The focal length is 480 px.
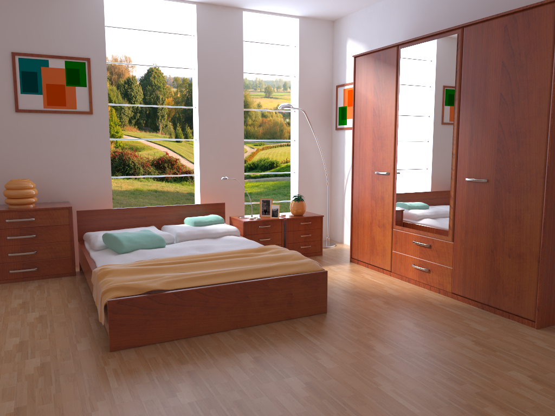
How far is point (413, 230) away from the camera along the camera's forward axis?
156 inches

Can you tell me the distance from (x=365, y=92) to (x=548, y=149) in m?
1.88

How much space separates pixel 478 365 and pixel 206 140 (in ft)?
11.5

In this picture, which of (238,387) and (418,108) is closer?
(238,387)

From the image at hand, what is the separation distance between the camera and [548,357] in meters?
2.60

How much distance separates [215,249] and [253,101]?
3885 millimetres

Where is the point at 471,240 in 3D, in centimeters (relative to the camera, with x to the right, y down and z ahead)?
(138, 23, 343)

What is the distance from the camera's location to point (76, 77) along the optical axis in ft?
14.6

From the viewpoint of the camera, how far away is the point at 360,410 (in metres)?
2.08

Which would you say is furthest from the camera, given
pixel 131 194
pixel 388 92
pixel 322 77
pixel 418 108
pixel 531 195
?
pixel 131 194

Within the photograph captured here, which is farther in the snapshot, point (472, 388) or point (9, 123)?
point (9, 123)

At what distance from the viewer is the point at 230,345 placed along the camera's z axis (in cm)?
276

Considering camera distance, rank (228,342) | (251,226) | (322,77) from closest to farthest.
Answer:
1. (228,342)
2. (251,226)
3. (322,77)

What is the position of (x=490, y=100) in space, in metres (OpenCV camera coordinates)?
(1.43, -0.72, 3.22)

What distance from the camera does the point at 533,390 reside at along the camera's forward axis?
2.25 metres

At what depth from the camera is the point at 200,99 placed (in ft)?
16.4

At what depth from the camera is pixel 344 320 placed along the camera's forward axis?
3.15 m

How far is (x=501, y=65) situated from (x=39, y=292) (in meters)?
3.74

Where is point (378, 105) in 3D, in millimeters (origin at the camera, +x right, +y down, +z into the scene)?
(892, -911, 4263)

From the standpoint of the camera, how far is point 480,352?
2.67m

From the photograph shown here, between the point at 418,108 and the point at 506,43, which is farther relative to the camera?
the point at 418,108

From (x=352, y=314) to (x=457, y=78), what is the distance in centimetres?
184

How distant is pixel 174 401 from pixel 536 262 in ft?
7.53
